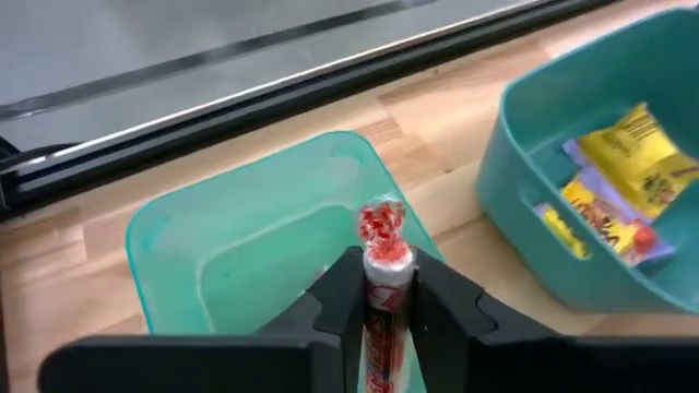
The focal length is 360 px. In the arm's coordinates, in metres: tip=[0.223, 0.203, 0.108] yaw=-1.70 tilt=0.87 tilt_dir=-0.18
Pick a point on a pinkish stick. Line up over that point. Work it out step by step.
Pinkish stick: pixel (381, 286)
Spot straight below the gripper: (385, 261)
Gap right in the image ≈ -0.005 m
Gap up in the image ≈ -0.014 m
Image right, in the arm's axes = (cos(yaw), sin(yaw)) = (cos(-1.70), sin(-1.70)) = (-0.129, -0.992)
Image up, in the arm's axes = (-sin(yaw), cos(yaw)) = (0.992, -0.129)
Move = gap right * image right + gap up * image up = -0.005 * (-0.129, -0.992) + (-0.014) * (0.992, -0.129) = (-0.013, 0.007) m
Target = tip + move = (0.223, 0.203) + (-0.013, 0.007) = (0.210, 0.210) m
Distance to move = sqrt((-0.013)^2 + 0.007^2) = 0.015 m
Lined up before the move (within 0.02 m)? 0.015 < 0.02, so yes
